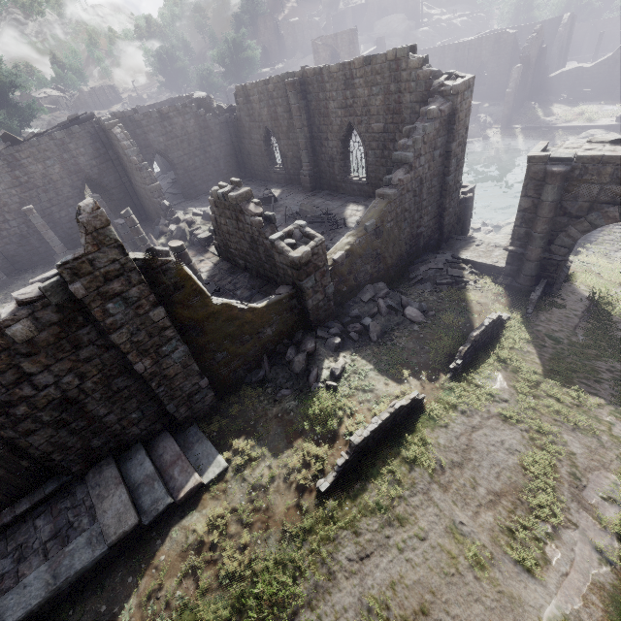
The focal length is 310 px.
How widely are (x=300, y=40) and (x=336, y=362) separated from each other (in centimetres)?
9057

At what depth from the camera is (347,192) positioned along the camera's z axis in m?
20.6

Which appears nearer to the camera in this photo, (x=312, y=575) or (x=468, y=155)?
(x=312, y=575)

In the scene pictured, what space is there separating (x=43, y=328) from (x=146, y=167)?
16259 mm

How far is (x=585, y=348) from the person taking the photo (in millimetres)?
10438

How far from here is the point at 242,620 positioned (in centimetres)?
607

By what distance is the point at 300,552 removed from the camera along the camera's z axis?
6742mm

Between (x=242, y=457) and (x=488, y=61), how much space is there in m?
57.2

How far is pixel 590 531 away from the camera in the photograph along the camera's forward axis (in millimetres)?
6387

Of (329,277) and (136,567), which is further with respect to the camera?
(329,277)

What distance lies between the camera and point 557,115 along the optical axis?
114 ft

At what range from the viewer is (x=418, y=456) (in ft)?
26.6

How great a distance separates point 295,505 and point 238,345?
4978 millimetres

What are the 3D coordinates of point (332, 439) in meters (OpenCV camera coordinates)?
(0.63, 3.73, 9.01)

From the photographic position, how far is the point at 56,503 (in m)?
8.08

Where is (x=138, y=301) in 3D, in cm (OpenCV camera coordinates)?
(-415, -22, 749)

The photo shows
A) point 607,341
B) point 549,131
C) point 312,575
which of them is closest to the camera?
point 312,575

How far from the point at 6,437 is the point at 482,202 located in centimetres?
3324

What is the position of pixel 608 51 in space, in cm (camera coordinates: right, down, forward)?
(4976, -4312, 5178)

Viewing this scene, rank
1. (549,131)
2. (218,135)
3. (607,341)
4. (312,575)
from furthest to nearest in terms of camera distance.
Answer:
1. (549,131)
2. (218,135)
3. (607,341)
4. (312,575)

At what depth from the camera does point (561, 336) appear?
11.0m

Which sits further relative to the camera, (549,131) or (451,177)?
(549,131)

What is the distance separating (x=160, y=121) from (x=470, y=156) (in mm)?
31822
